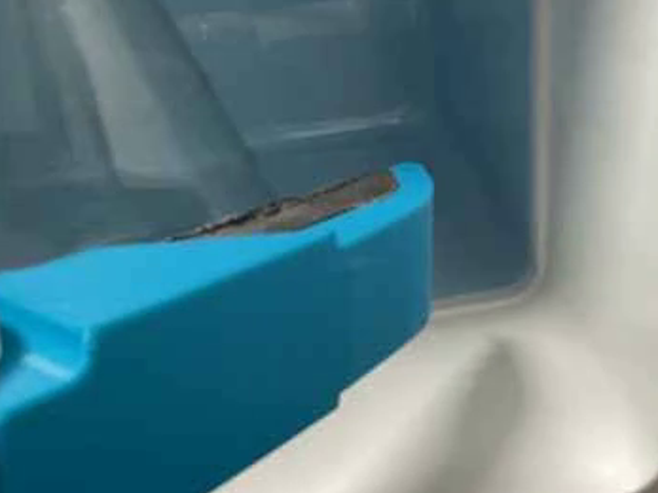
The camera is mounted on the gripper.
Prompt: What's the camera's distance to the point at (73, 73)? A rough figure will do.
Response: It's about 18 cm away.

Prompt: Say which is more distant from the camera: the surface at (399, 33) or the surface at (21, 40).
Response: It's the surface at (399, 33).

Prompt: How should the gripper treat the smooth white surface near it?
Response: Touch it gently and avoid scraping it.

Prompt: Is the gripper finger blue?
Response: Yes, bright blue.

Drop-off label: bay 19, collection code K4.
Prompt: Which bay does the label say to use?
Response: The label says to use bay 19.

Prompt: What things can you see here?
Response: I can see a gripper finger with a worn-looking pad, a smooth white surface and a bluish-grey panel with a pale edge.

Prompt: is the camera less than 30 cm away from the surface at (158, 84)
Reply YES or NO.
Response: YES

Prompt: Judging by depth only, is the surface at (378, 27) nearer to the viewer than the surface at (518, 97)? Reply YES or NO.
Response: NO

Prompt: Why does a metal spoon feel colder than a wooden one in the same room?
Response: Metal conducts heat away from your hand faster than wood does.

